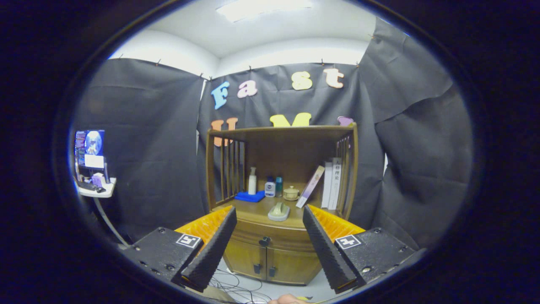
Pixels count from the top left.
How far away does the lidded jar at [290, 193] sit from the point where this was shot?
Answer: From the lens, the lidded jar at [290, 193] is about 68.3 cm away.
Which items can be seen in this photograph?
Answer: The photograph shows a wooden cabinet holding bottles, books and a blue item, along with colourful letters, black curtains, a lit screen and two gripper jaws.
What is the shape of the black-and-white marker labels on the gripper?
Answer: Approximately square.
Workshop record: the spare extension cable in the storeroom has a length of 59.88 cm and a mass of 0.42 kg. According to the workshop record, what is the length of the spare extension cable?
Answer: 59.88 cm.
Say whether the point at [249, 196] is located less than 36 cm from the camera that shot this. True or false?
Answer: false
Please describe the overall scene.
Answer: A wooden cabinet with an open upper compartment stands in a space enclosed by black curtains decorated with colourful letters. Several small containers and some upright books rest inside it, and a lit screen is visible to the left. The two jaws of a gripper extend towards the cabinet from the lower part of the view.
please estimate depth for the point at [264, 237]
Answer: From where the picture was taken, the point at [264, 237] is about 42.1 cm away.
